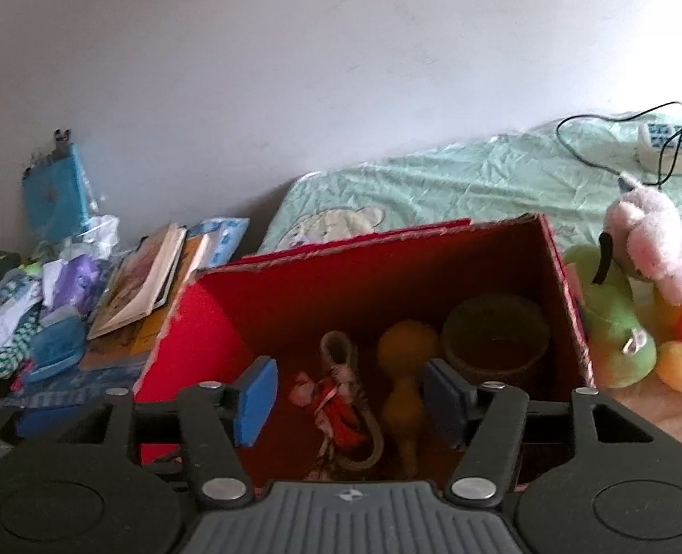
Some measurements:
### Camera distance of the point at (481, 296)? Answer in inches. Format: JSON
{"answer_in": 12.8}

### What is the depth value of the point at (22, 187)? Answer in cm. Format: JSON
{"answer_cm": 81.4}

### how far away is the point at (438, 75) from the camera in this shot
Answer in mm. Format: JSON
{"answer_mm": 571}

